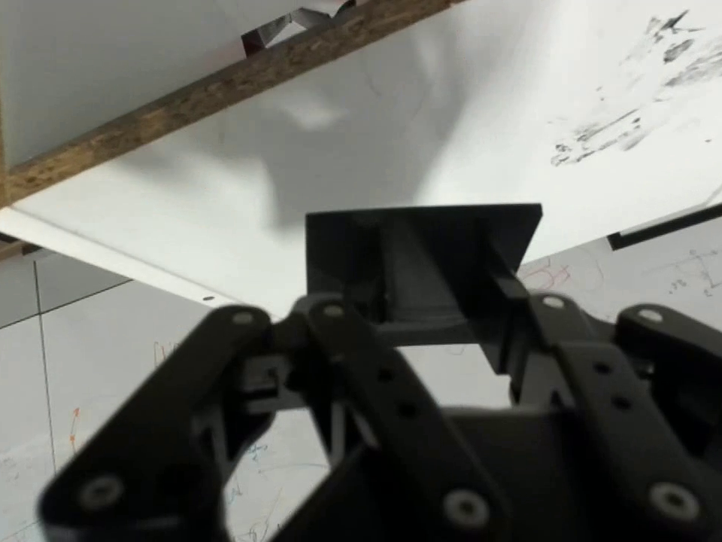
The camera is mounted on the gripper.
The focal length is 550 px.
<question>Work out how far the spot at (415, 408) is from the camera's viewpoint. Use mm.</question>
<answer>88 mm</answer>
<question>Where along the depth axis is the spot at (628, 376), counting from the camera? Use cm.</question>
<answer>10 cm</answer>
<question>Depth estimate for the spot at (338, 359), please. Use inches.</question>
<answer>4 in</answer>
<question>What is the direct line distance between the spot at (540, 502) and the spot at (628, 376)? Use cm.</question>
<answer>3 cm</answer>
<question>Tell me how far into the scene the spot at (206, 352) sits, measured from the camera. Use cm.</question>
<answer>11 cm</answer>
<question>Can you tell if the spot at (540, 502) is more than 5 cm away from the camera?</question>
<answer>yes</answer>
